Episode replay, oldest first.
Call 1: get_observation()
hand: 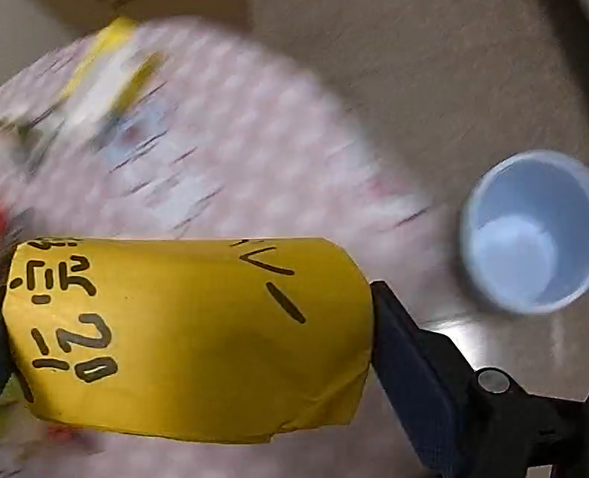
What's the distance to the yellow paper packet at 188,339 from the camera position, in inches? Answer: 3.7
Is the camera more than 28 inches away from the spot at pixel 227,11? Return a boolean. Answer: True
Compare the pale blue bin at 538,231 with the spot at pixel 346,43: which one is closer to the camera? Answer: pale blue bin at 538,231
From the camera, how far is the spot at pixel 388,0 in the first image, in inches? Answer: 43.6
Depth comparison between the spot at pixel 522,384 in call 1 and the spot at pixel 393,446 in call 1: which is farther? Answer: spot at pixel 522,384 in call 1
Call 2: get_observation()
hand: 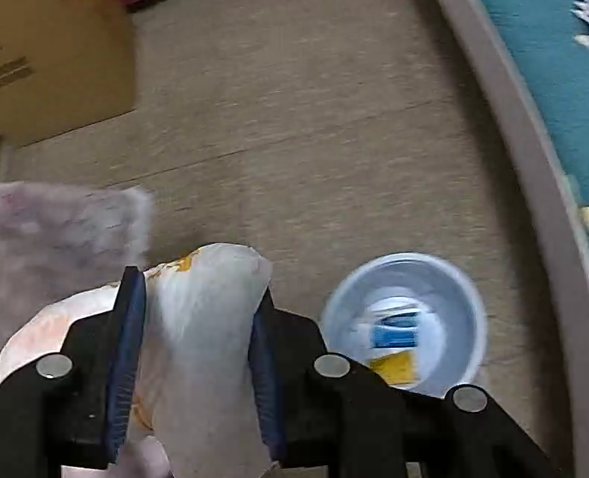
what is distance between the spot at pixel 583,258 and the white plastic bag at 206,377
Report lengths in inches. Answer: 21.9
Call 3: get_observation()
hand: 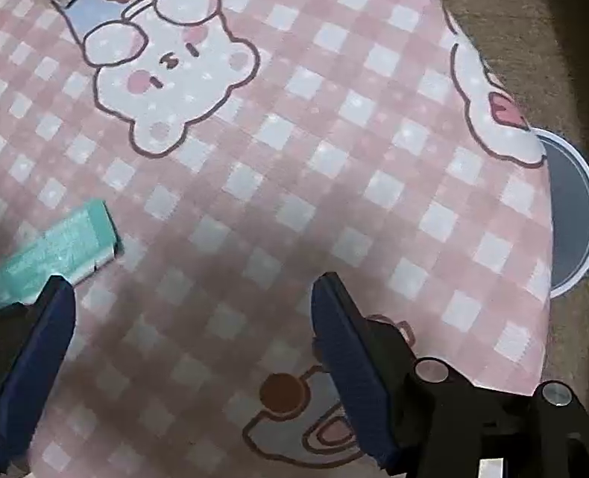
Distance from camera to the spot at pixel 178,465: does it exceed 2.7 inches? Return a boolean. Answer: True
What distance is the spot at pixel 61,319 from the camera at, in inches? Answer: 3.8
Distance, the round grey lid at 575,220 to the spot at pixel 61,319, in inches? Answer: 29.7
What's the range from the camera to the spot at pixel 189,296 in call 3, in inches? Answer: 6.8
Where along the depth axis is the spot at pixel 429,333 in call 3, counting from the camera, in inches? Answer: 6.3
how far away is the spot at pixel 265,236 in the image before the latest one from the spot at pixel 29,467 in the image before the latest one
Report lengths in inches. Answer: 38.0
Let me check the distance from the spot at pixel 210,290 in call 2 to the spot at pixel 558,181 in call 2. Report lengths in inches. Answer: 22.6
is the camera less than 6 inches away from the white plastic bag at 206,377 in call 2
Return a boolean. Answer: True
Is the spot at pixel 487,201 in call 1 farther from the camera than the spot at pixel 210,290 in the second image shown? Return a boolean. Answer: True
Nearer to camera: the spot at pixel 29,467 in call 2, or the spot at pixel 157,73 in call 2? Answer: spot at pixel 29,467 in call 2
